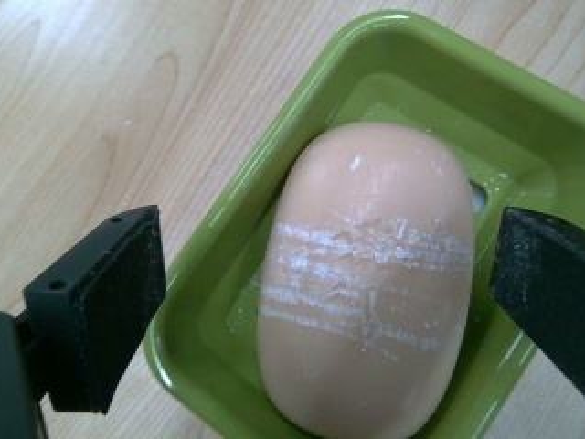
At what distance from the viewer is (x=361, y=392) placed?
102mm

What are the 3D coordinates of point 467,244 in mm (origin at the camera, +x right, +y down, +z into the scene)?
(41, 6, 94)

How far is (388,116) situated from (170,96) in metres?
0.086

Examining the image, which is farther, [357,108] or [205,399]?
[357,108]

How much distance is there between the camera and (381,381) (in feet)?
0.332

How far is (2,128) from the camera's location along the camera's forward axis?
0.165m

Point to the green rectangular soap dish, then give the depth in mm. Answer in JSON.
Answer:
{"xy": [576, 136], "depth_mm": 114}

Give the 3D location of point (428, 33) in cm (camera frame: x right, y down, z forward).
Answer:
(3.9, -5.4, 11.5)

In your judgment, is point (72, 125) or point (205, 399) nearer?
point (205, 399)

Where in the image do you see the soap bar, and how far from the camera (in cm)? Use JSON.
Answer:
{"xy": [366, 275], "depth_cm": 10.3}

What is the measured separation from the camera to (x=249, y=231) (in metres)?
0.131

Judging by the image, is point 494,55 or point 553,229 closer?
point 553,229

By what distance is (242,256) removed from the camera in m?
0.135

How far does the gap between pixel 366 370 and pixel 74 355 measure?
0.225 ft

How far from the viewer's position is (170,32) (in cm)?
16.3

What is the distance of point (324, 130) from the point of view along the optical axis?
0.442 ft

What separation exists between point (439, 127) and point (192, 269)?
0.094 metres

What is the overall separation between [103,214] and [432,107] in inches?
5.08

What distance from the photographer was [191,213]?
0.152 metres
